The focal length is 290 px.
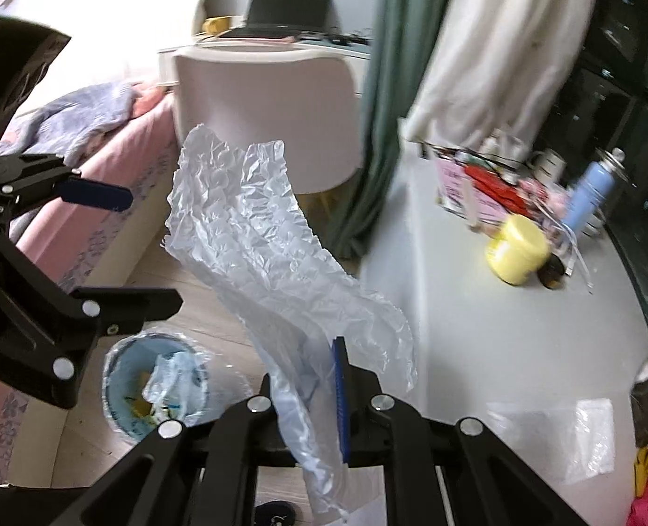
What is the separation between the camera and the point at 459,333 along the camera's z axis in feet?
0.99

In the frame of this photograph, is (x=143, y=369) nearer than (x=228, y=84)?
No

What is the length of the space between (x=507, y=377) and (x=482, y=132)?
536 mm

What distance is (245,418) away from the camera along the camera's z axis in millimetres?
69

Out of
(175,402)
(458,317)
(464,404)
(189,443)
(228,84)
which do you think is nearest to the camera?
(189,443)

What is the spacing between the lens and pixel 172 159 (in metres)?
1.00

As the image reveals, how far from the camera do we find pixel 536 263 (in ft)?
1.04

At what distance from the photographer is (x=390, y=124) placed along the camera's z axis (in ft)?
2.29

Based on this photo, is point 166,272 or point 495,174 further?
point 166,272

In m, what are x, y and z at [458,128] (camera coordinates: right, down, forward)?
(0.305, -0.308, 0.549)

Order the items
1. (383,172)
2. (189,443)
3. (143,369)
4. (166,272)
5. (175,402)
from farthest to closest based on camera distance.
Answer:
(166,272) > (383,172) > (143,369) > (175,402) > (189,443)

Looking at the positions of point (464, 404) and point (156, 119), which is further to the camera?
point (156, 119)

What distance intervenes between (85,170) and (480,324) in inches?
40.40

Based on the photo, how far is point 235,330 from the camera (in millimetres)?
881

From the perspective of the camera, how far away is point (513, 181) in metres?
0.52

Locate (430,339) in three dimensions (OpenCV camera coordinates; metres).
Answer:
(0.118, 0.083, 0.293)

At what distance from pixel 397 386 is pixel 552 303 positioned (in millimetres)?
415

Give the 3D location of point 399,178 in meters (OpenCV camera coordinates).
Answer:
(0.208, -0.235, 0.749)

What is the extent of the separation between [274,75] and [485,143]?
1.632ft

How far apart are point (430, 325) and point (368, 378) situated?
238 mm

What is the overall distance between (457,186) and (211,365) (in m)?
0.58

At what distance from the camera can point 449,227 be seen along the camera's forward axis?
421mm

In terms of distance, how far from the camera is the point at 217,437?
59 millimetres
